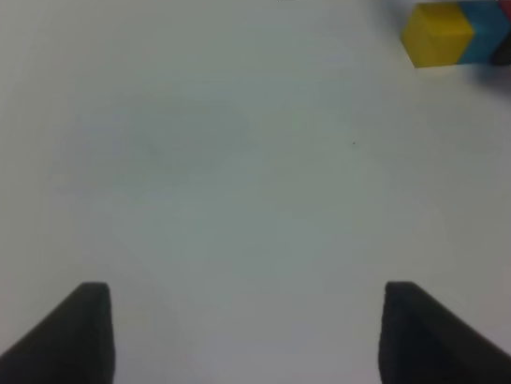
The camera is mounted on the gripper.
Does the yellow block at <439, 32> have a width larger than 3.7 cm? Yes
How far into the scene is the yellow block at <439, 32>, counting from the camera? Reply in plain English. The yellow block at <439, 32> has a depth from the camera of 46.0 cm.
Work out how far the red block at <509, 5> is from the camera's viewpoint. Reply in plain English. From where the picture was taken, the red block at <509, 5> is about 48.6 cm away.
